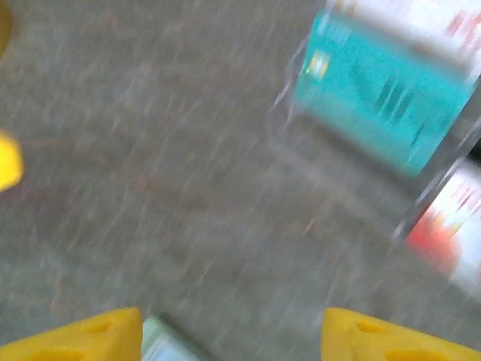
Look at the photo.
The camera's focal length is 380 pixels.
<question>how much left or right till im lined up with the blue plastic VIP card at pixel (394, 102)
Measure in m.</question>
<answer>Should be 0.081 meters to the right.</answer>
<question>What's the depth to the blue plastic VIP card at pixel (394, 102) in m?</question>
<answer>Maybe 0.190 meters.</answer>
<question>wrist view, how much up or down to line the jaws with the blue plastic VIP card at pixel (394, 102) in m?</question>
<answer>0.025 meters up in the wrist view.</answer>
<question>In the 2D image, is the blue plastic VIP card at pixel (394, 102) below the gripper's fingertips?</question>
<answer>No.</answer>
